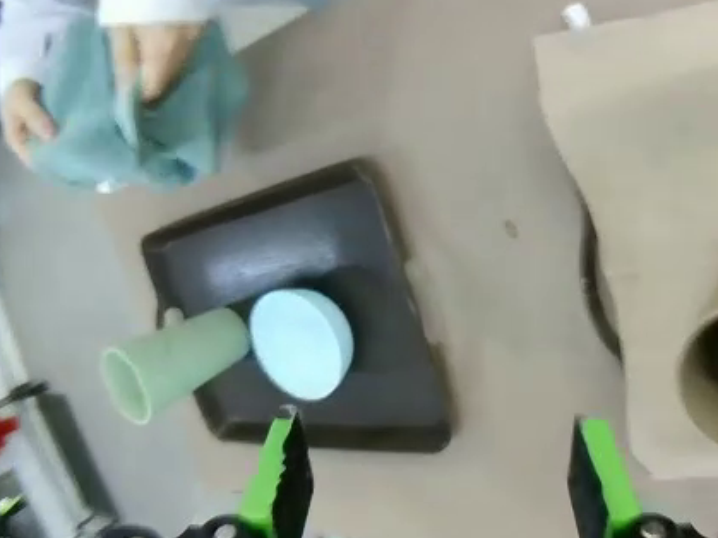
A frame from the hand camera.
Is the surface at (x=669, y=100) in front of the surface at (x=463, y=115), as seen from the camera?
Yes
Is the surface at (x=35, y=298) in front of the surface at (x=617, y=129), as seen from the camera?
No
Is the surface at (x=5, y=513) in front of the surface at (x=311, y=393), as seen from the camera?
No
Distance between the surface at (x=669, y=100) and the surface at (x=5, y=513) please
4424 millimetres
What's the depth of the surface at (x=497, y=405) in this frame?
557 millimetres
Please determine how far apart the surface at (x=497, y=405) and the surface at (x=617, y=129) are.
279 millimetres
